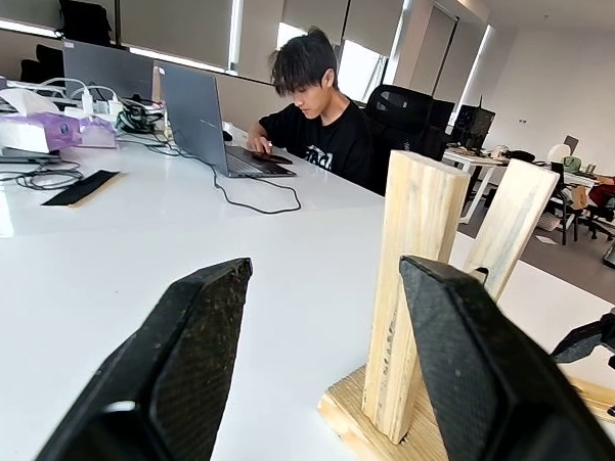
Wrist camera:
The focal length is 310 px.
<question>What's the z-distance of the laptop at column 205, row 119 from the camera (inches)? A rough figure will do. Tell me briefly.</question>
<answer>It's 31 inches away.</answer>
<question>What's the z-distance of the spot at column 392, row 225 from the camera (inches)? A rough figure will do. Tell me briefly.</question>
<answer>It's 7 inches away.</answer>
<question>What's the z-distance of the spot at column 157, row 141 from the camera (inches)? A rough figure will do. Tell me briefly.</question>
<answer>It's 41 inches away.</answer>
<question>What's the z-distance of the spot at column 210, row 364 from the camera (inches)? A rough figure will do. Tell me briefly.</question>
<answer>It's 3 inches away.</answer>
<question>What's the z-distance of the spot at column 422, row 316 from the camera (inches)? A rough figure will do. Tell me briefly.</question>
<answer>It's 3 inches away.</answer>
